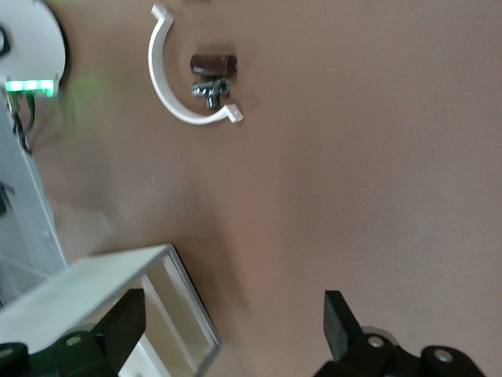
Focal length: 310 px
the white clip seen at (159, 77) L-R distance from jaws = Left 0.137 m
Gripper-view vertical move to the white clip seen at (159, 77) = Up
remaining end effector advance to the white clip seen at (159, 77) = 0.330 m
